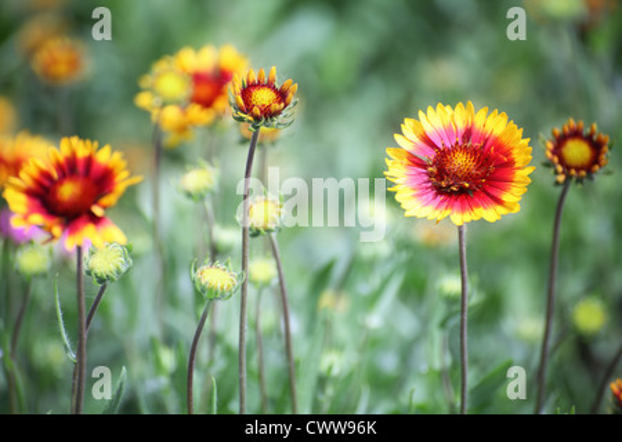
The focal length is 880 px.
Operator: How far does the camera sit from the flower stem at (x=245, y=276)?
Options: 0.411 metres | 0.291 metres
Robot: 0.411 metres
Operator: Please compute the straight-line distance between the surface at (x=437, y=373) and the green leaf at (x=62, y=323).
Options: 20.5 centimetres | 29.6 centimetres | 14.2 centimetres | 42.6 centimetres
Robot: 20.5 centimetres
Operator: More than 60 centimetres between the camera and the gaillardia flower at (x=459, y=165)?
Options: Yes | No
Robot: No
